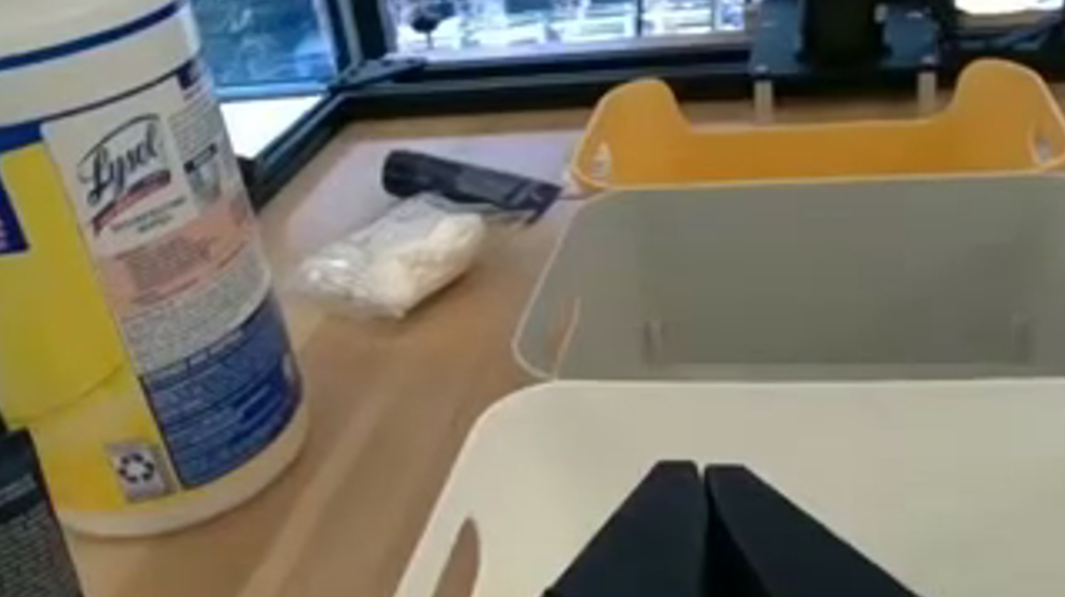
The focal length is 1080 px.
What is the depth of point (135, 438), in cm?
38.0
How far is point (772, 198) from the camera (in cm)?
40.5
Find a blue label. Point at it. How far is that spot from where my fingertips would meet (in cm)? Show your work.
Where the fingertips would meet: pixel (694, 510), depth ≈ 11.0 cm
Blue label: pixel (225, 395), depth ≈ 39.4 cm
Forward = object depth − fingertip depth = 39.4 − 11.0 = 28.4 cm
Right of the fingertips ≈ -14.5 cm
Down from the fingertips ≈ 0.8 cm
Distance = √(forward² + right² + down²) = √(28.4² + (-14.5)² + 0.8²) = 31.9 cm
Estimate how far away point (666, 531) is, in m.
0.09
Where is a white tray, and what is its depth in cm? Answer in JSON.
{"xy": [1063, 505], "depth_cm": 28.9}
